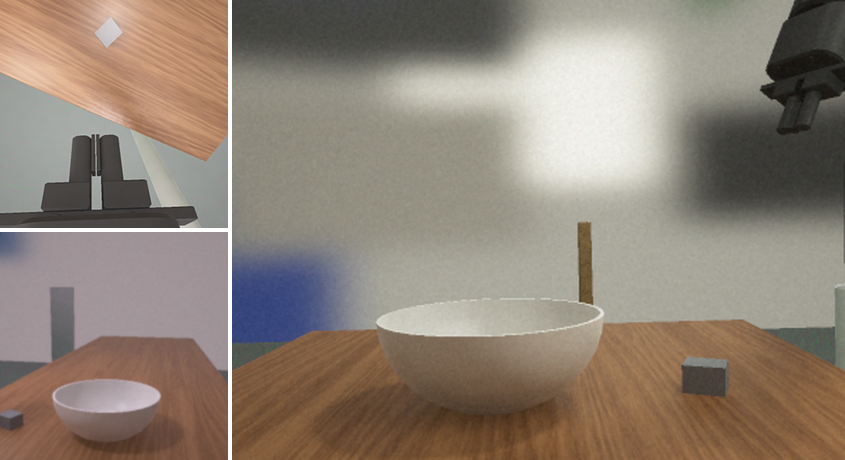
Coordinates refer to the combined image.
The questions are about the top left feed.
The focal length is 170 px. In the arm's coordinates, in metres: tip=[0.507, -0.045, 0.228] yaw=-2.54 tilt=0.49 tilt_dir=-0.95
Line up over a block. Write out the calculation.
Block: pixel (108, 33)
Where the gripper would land: (96, 82)
Gap right in the image ≈ 0.022 m
Gap up in the image ≈ 0.085 m
Image right, in the arm's axes = (cos(yaw), sin(yaw)) = (cos(-2.54), sin(-2.54)) = (-0.824, -0.566)
Image up, in the arm's axes = (-sin(yaw), cos(yaw)) = (0.566, -0.824)
Move = gap right * image right + gap up * image up = 0.022 * (-0.824, -0.566) + 0.085 * (0.566, -0.824) = (0.030, -0.082) m
Target = tip + move = (0.507, -0.045) + (0.030, -0.082) = (0.537, -0.127) m
Length of the move = sqrt(0.030^2 + (-0.082)^2) = 0.087 m
Lined up to begin with (within 0.02 m)? 0.087 >= 0.02, so no
